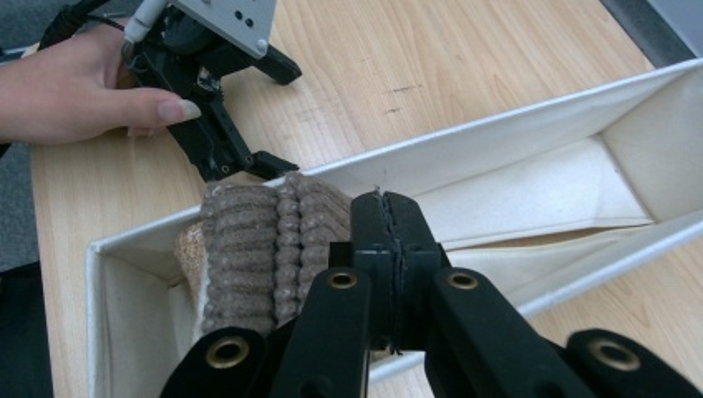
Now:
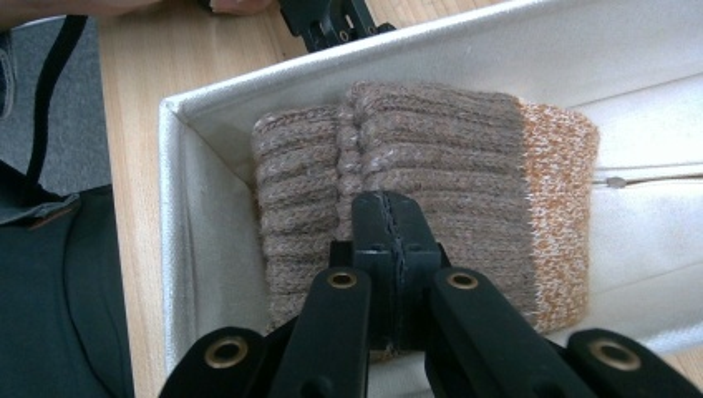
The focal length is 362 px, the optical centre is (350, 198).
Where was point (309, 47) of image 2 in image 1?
[203, 175]
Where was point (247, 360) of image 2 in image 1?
on the gripper
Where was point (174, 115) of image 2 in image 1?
[97, 254]
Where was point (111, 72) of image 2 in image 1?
[42, 182]
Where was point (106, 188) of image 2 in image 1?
[30, 268]
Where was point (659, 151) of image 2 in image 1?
[458, 229]
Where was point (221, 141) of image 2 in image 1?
[133, 258]
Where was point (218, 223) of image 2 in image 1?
[130, 316]
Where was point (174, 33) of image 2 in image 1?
[100, 149]
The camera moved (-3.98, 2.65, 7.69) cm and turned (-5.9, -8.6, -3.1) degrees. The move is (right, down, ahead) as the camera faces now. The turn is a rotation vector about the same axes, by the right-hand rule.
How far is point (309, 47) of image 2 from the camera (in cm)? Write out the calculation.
In image 1: (203, 175)
Lens distortion: small
Without the rotation = (203, 175) rotated by (5.9, 8.6, 3.1) degrees = (264, 133)
Shift in y = 133 - 47 = 86 px
Pixels from centre = 133 - 198 = -65 px
Depth = (focal length * move down - pixels from centre * move ahead) / shift = (362 * 2.65 - (-65) * 7.69) / 86 = (959.3 - (-499.85)) / 86 = 1459.15 / 86 = 17.0 cm
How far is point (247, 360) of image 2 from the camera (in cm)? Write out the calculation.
In image 1: it moves with the camera, so can't triangulate
Estimated depth ~ 5.4 cm
